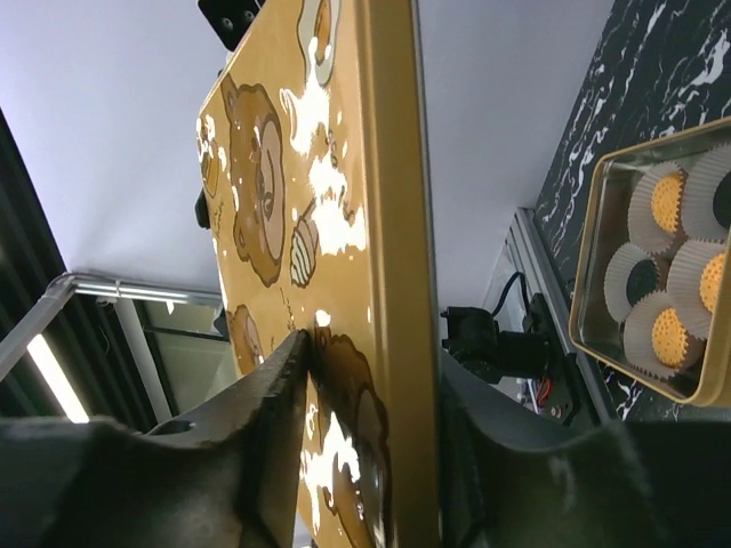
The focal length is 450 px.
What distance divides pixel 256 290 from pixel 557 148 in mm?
597

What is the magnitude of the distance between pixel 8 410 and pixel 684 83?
3082 mm

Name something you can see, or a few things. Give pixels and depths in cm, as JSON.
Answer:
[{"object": "tin", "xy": [708, 394], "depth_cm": 26.8}, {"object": "lid", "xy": [343, 228], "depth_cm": 10.3}]

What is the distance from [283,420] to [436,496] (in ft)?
0.118

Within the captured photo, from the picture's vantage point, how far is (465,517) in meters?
0.070

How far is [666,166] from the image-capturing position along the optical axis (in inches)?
14.35

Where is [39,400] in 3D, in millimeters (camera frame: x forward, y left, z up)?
(2514, 1880, -690)

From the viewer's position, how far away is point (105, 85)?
0.714m

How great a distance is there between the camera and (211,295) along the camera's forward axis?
986mm

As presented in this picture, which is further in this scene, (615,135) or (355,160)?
(615,135)

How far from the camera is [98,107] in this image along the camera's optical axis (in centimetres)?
73.8

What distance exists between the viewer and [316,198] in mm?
117

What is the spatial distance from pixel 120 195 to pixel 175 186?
0.383ft

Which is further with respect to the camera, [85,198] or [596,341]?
[85,198]

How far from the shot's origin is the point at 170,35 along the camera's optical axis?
2.166 ft

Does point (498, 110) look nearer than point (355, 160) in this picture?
No

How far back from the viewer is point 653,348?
370mm

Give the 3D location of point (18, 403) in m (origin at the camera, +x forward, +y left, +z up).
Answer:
(2.411, 1.915, -0.681)
